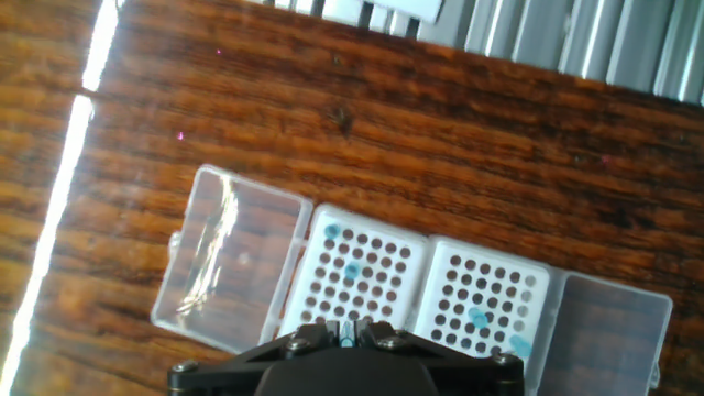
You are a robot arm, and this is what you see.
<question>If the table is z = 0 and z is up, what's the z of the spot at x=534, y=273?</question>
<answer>2.2 inches</answer>
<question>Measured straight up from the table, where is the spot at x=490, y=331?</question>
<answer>2.2 inches</answer>
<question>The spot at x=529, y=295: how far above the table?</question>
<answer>2.2 inches</answer>
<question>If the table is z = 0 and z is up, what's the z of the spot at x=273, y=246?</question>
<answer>0.0 inches</answer>
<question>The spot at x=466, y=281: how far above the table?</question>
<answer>2.1 inches</answer>
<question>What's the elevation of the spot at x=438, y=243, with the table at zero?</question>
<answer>1.9 inches</answer>
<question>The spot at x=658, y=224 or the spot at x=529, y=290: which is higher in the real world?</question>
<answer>the spot at x=529, y=290</answer>
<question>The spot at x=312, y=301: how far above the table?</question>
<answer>2.2 inches</answer>
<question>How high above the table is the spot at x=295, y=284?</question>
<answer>2.1 inches</answer>
